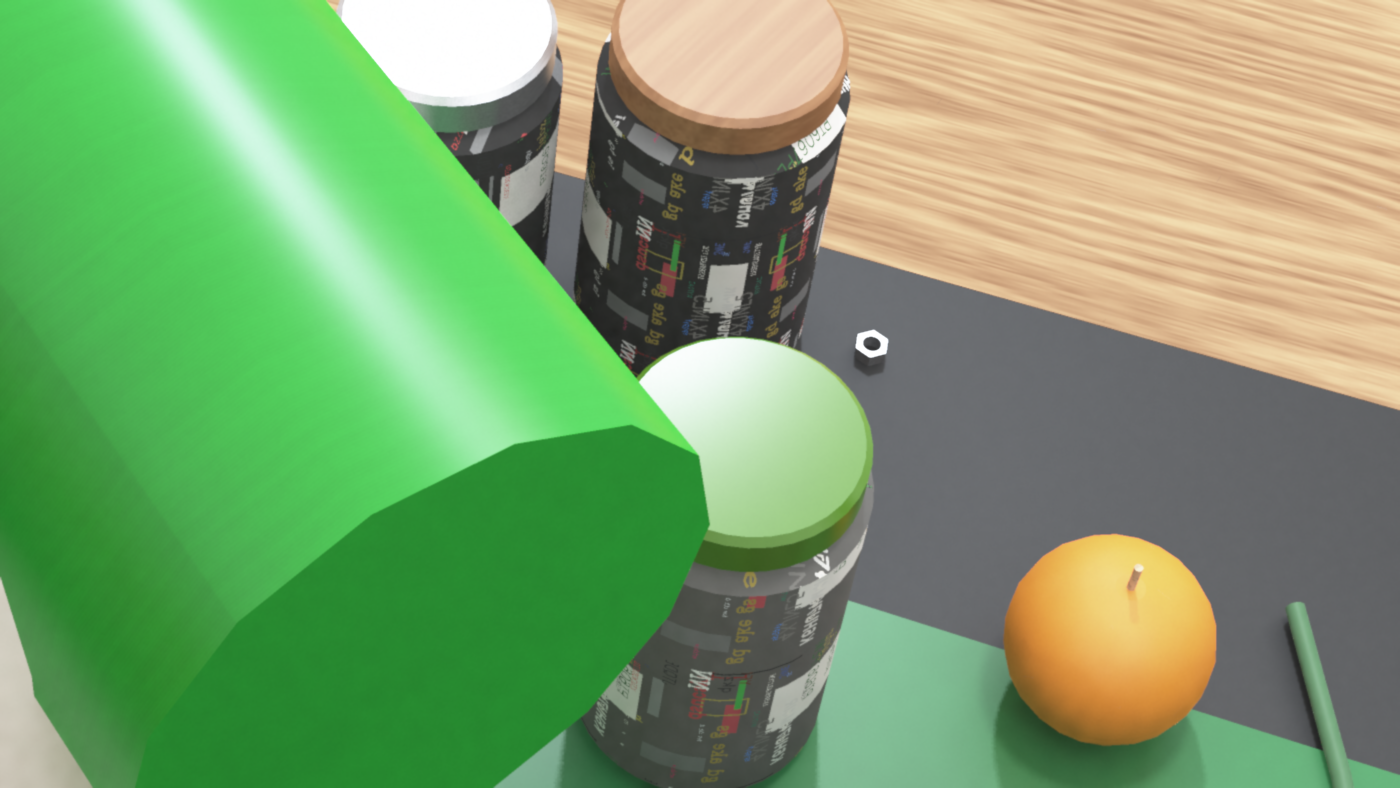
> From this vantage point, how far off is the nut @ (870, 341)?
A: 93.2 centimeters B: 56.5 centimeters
A
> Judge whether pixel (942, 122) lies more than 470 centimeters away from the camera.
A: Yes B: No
B
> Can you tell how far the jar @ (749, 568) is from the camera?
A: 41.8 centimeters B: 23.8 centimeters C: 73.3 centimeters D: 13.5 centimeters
C
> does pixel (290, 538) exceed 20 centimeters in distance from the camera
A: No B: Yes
B
